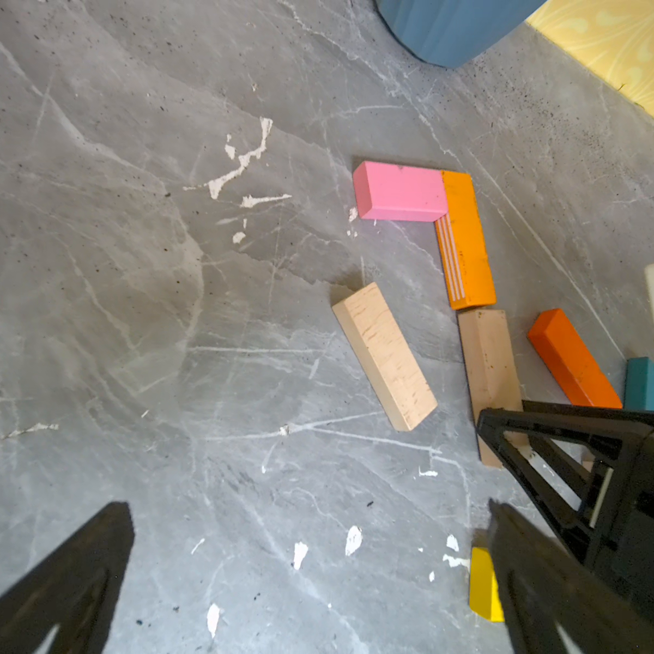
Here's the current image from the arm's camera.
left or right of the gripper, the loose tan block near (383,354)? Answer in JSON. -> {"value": "right"}
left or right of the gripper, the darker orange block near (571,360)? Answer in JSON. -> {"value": "right"}
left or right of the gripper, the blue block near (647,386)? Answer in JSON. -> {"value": "right"}
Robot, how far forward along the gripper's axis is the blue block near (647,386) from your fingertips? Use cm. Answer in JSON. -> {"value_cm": 17.5}
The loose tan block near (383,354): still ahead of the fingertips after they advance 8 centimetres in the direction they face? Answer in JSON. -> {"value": true}
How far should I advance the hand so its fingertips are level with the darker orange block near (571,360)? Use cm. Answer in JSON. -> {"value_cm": 15.8}
